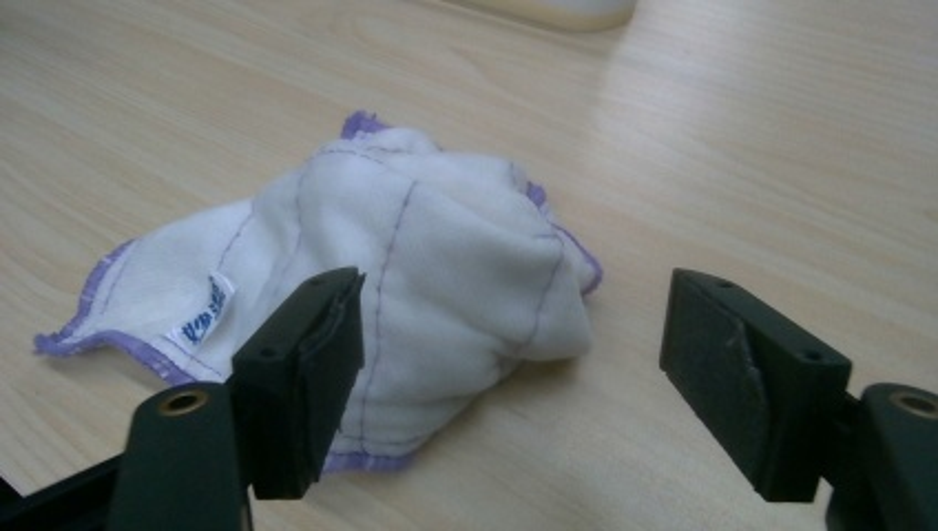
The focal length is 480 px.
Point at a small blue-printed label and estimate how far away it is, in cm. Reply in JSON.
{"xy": [193, 330], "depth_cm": 16.1}
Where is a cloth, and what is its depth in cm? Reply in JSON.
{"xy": [425, 215], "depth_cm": 12.9}
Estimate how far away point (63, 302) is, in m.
0.179
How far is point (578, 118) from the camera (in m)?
0.232
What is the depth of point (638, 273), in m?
0.181
